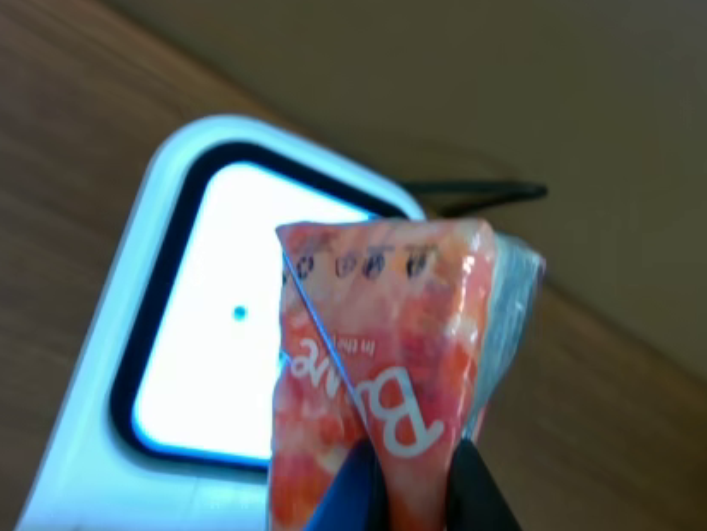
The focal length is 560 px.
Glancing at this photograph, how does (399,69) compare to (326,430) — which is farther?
(399,69)

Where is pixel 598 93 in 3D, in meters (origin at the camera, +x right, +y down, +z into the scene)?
(0.101, -0.071, 0.219)

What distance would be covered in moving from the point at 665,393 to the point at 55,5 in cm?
41.7

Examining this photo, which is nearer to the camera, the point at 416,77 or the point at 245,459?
the point at 245,459

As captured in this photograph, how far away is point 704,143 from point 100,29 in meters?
0.261

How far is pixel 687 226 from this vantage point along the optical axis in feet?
0.881

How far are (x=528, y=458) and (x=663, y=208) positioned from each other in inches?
5.79

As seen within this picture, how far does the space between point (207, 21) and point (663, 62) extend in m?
0.189

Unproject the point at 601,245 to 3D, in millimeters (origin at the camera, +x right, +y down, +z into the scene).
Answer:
(142, -11, 302)

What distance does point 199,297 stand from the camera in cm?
14.4

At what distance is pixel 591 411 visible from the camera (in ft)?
1.061

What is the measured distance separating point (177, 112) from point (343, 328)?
7.17 inches

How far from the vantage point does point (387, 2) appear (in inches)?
8.40

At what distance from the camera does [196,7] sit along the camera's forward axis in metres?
0.243

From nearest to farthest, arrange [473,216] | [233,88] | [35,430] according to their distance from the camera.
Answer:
1. [35,430]
2. [233,88]
3. [473,216]

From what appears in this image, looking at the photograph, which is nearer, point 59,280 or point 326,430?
point 326,430

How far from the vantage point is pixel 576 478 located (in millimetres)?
298

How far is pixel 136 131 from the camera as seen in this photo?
0.236 m

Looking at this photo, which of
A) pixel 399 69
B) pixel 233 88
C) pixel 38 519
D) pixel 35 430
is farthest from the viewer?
pixel 233 88

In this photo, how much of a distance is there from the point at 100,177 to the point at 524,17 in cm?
17.2

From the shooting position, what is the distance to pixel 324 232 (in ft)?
0.369

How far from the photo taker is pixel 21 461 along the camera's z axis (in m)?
0.180

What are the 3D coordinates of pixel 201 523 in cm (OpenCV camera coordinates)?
(-3.8, 6.4, 14.4)
